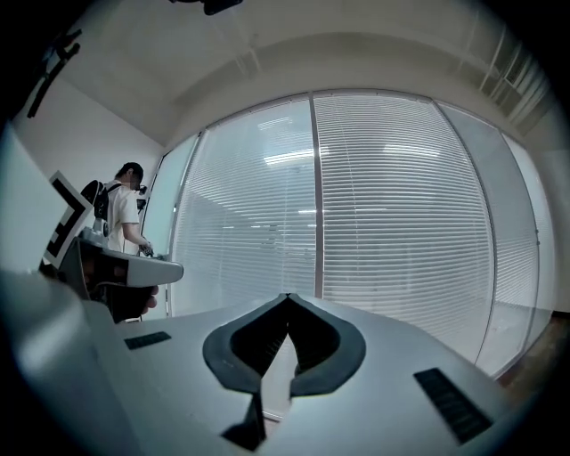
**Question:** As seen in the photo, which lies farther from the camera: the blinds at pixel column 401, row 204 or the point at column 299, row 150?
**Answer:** The point at column 299, row 150 is further away.

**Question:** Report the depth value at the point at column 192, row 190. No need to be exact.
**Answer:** The camera is 971 millimeters from the point at column 192, row 190.

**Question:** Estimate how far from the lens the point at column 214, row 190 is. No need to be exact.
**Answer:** 879 millimeters from the camera.

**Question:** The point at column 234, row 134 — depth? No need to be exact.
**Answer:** 963 millimeters or so.

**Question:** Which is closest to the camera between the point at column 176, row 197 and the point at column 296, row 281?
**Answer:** The point at column 296, row 281 is nearer the lens.

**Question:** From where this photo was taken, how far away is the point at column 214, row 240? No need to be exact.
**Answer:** The depth is 786 millimeters.

